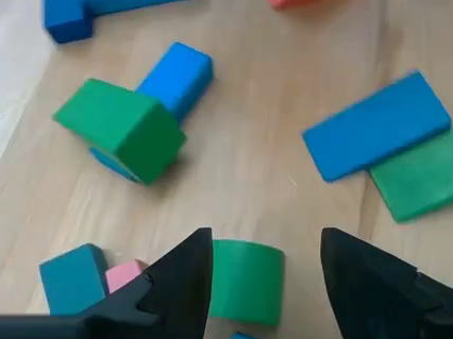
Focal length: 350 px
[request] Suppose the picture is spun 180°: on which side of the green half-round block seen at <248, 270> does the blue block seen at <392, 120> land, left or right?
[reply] left
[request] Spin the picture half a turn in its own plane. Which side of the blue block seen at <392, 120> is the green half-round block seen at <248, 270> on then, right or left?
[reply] right
